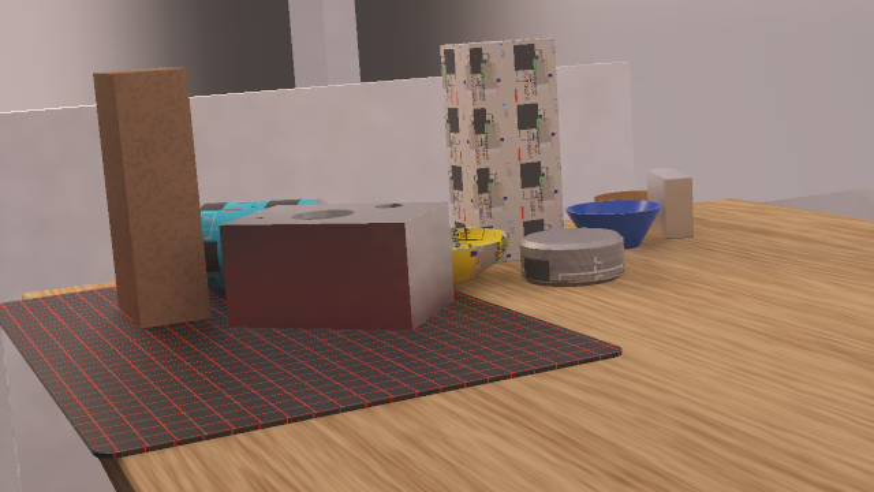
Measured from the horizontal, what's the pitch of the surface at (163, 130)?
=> 90°.
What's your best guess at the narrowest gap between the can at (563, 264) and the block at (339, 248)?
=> 82 mm.
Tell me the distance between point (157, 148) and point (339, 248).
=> 161 mm.
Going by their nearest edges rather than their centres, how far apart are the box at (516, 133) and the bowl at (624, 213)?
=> 8 mm.
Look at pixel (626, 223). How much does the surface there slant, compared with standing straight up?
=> 31°.
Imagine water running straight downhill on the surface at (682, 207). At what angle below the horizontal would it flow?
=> 90°.
